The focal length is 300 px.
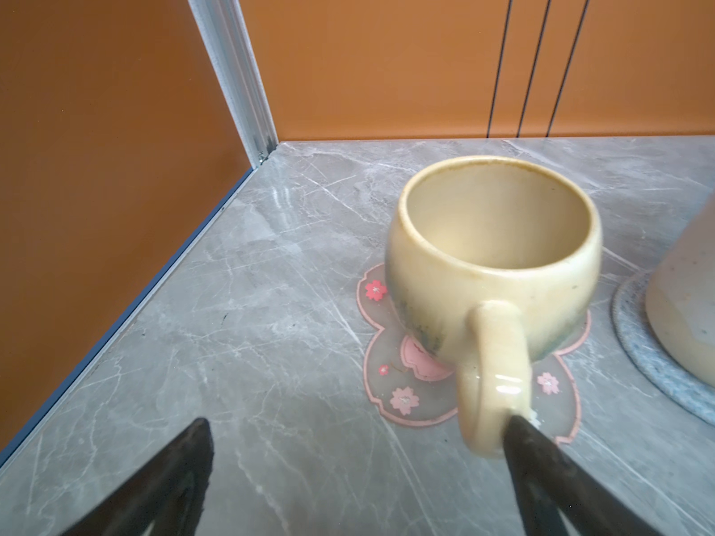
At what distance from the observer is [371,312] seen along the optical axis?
22.0 centimetres

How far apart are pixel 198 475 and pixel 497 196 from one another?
0.591ft

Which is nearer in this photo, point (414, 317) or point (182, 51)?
point (414, 317)

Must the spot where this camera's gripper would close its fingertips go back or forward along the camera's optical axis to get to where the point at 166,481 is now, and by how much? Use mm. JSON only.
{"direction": "back", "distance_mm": 21}

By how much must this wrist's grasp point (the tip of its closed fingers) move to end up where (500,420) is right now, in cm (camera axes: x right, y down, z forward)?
(4.7, -0.2, 0.5)

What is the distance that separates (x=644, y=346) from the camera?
17.4cm

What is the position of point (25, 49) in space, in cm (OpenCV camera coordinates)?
(-24.4, -15.0, 21.9)

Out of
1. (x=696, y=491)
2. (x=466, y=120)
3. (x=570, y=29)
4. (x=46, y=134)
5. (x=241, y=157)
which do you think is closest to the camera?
(x=696, y=491)

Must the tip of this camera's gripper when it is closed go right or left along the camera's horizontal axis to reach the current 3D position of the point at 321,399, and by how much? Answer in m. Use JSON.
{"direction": "left", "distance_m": 0.022}

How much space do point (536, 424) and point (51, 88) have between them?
1.306ft

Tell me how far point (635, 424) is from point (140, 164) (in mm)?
424

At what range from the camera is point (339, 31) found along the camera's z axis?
0.372 meters

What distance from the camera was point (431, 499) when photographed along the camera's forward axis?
145mm

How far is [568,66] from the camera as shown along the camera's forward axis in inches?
13.39

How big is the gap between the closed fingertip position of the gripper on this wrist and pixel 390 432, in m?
0.082

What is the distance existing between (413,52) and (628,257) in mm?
312

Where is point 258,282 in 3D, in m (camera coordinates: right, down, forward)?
(-0.084, 0.011, 0.257)

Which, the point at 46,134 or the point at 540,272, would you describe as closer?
the point at 540,272

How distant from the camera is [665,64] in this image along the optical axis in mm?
319

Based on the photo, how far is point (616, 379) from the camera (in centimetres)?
17.0

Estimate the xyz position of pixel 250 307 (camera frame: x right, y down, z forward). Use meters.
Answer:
(-0.085, 0.029, 0.239)

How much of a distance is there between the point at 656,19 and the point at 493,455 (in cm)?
43.5

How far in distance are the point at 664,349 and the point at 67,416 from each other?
1.208ft

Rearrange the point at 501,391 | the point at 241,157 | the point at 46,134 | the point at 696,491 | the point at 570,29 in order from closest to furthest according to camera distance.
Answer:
the point at 501,391
the point at 696,491
the point at 46,134
the point at 570,29
the point at 241,157

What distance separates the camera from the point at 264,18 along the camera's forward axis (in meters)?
0.380

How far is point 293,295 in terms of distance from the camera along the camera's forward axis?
9.53 inches

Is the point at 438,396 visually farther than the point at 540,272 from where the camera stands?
Yes
